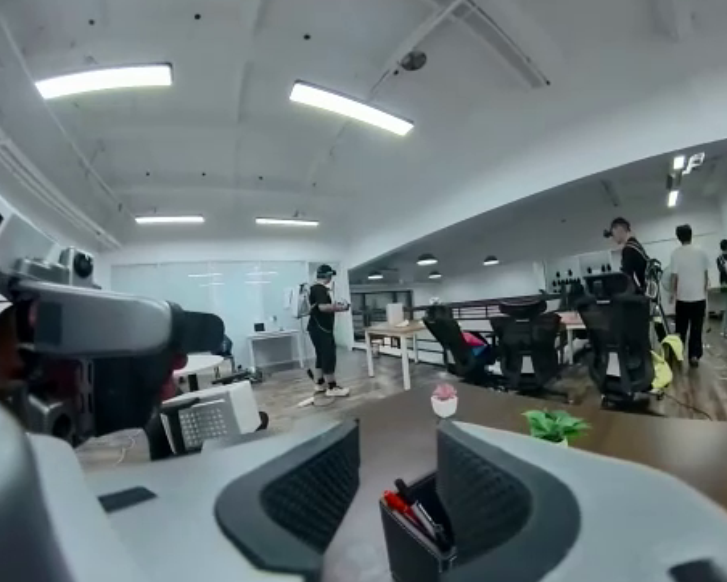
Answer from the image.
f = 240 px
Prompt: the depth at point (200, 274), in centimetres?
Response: Estimated at 496.9 cm.

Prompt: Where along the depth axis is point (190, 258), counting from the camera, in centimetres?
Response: 490.7 cm from the camera.

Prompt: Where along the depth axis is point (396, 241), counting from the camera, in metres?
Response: 4.637 m.

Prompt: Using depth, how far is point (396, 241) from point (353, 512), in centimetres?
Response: Around 458.4 cm, point to point.

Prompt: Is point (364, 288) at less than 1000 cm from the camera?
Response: Yes.

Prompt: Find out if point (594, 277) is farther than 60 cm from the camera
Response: Yes.

